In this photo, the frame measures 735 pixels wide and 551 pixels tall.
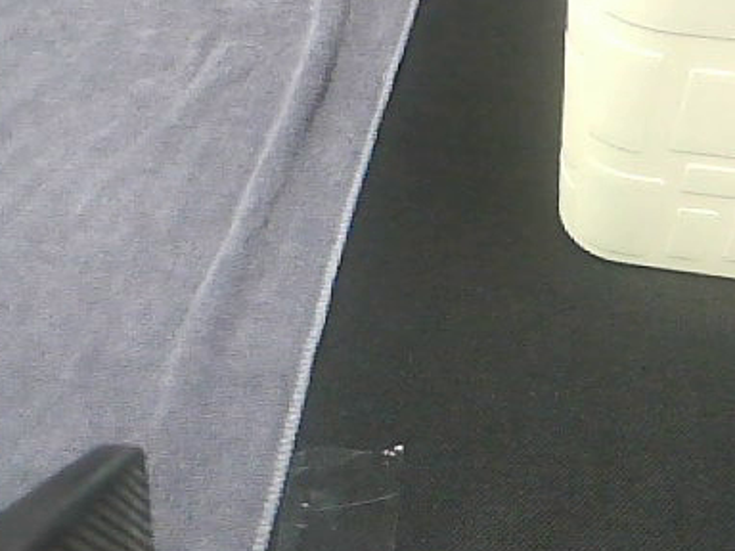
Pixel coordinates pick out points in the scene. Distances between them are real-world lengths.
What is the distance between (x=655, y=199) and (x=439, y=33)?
0.669 feet

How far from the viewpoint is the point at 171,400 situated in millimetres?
402

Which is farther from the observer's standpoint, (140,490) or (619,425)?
(619,425)

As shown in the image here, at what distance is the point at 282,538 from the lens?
14.28 inches

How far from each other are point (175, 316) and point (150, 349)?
0.019m

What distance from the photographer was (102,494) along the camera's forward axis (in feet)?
0.351

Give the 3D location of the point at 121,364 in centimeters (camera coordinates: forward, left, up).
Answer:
(41.5, 10.2, -3.7)

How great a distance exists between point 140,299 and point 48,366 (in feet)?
0.153

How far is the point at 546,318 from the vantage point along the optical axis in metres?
0.420

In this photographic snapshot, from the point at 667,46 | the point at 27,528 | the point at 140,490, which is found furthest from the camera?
the point at 667,46

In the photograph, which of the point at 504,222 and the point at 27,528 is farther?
the point at 504,222

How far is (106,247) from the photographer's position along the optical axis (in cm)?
45.6

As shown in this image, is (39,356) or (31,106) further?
(31,106)

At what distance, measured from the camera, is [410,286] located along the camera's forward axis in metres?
0.435

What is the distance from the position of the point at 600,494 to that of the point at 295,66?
29.2cm

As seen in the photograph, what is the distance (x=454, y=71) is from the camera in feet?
1.730

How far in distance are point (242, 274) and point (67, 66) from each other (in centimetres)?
18.0

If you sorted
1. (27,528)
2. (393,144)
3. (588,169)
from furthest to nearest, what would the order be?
(393,144), (588,169), (27,528)

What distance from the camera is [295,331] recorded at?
42.3 centimetres

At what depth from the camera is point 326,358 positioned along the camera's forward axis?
413mm

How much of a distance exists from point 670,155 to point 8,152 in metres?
0.323

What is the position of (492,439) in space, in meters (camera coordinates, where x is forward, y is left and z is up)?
(0.384, -0.051, -0.066)

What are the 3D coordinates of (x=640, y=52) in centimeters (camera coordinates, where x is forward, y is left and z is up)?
(33.8, -9.8, 8.1)
